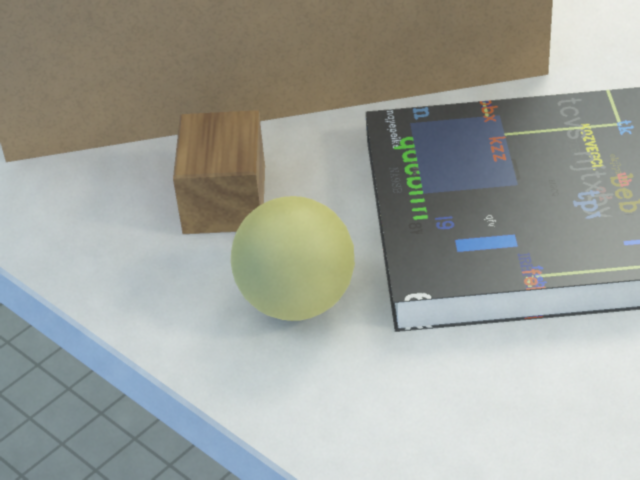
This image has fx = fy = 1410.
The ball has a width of 5.5 cm.
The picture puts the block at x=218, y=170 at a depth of 67.6 cm.
